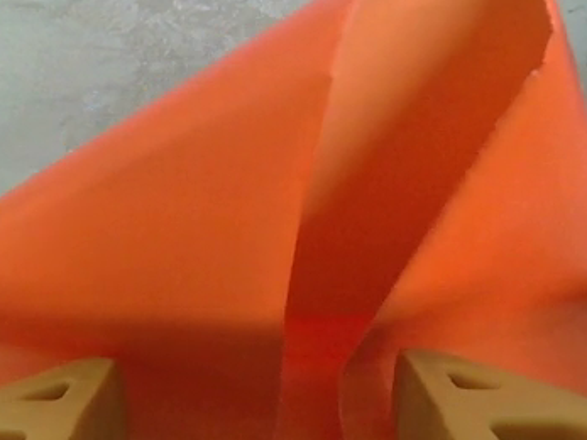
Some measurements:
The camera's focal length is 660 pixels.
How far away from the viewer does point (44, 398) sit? 8.2 cm
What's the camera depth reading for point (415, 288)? 9.3 cm
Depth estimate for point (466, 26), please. 8.8 cm
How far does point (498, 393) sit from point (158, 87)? 24.3 cm
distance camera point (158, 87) 29.3 cm
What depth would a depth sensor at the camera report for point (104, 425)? 8.5 cm
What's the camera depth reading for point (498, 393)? 8.1 cm
